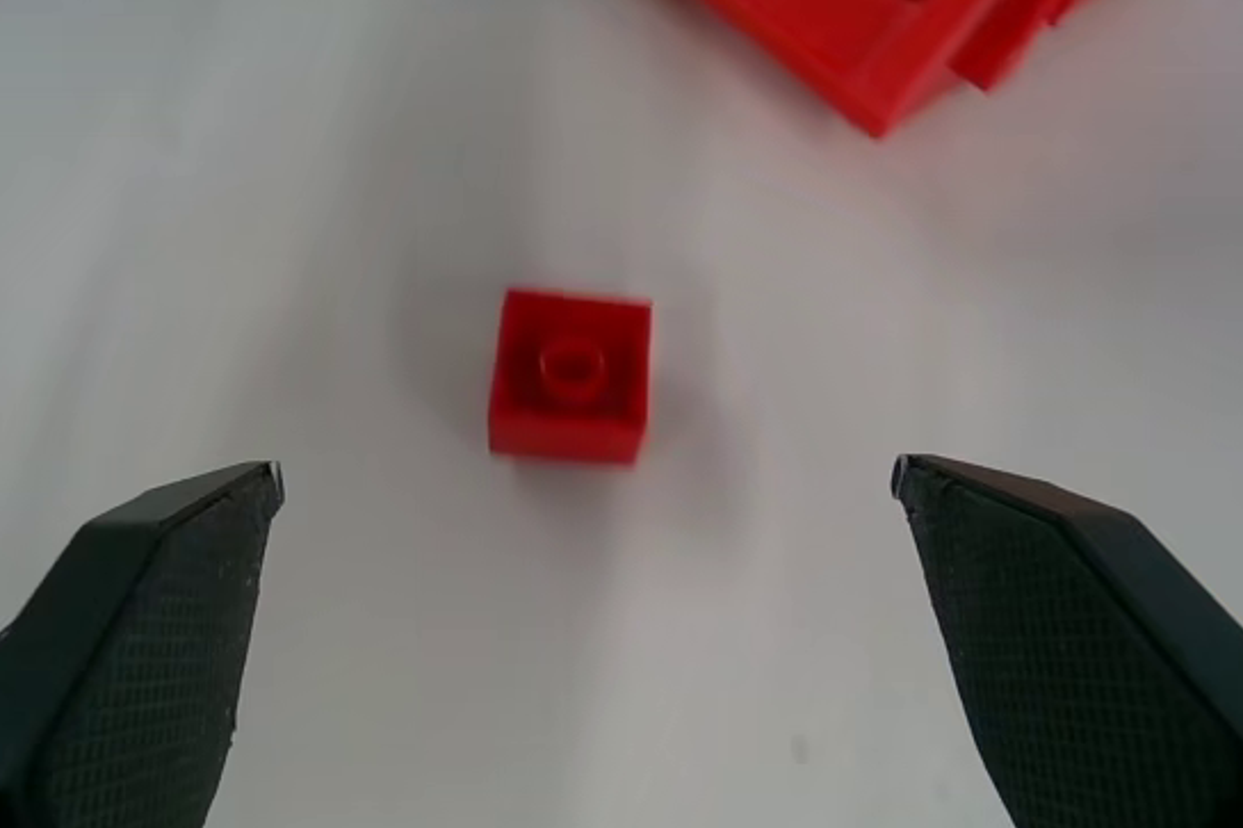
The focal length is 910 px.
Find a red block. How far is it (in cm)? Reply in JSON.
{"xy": [571, 375], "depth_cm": 19.1}
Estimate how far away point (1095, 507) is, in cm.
7.8
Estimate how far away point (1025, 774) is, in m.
0.077
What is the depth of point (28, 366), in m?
0.214
